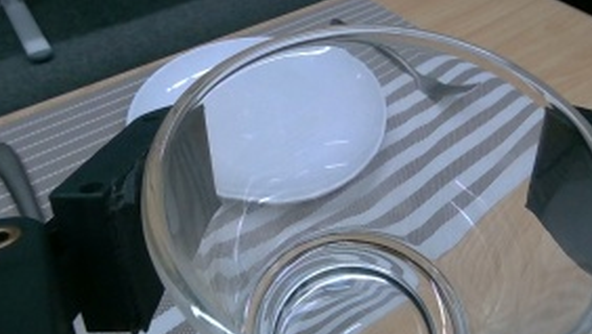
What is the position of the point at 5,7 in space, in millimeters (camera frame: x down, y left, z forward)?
(-562, 1012, 1682)

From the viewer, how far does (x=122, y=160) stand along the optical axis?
0.082m

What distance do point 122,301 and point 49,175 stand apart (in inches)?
11.88

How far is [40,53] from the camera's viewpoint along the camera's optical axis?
1.530 meters

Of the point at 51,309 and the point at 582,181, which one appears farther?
the point at 582,181

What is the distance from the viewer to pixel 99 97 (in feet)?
1.314

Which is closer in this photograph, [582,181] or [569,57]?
[582,181]

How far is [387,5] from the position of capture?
1.680 feet

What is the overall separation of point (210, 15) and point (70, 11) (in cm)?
51.3

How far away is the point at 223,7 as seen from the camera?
1776mm

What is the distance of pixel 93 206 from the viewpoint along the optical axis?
0.072m

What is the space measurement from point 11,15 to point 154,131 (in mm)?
1883

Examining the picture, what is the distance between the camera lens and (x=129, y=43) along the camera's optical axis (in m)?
1.617

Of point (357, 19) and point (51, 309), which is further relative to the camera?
point (357, 19)

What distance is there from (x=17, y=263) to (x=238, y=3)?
186.4 cm

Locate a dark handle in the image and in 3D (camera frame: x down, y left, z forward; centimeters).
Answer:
[11,179], at (0.8, 19.4, 33.4)

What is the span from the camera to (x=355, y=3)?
0.513 m

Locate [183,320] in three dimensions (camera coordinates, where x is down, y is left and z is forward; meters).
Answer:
(0.087, 0.063, 0.270)
